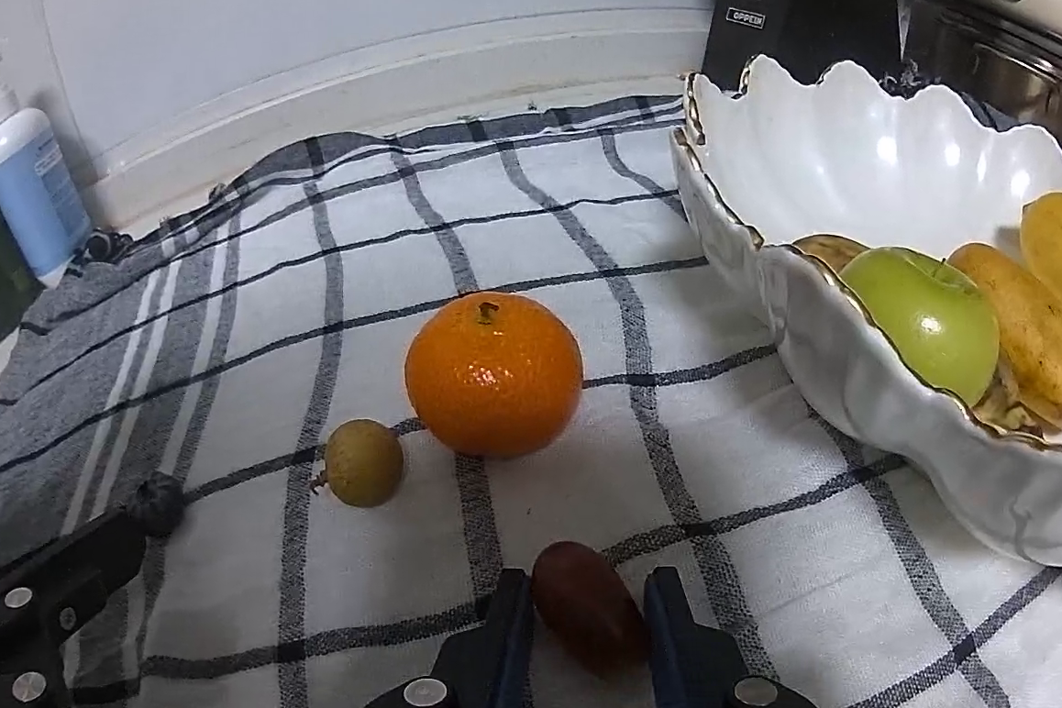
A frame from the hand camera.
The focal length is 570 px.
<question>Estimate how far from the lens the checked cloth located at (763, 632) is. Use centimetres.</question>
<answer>Somewhere near 12.3 cm.</answer>
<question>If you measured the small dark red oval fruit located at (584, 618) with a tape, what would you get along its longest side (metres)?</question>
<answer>0.034 m.</answer>
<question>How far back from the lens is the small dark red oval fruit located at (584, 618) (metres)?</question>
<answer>About 0.115 m.</answer>
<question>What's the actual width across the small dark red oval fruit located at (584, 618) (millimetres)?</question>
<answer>Something like 20 mm.</answer>
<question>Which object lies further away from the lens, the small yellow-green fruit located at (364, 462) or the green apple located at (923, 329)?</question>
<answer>The more distant is the small yellow-green fruit.</answer>
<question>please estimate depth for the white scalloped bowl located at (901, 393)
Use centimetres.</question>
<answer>Roughly 9.3 cm.</answer>
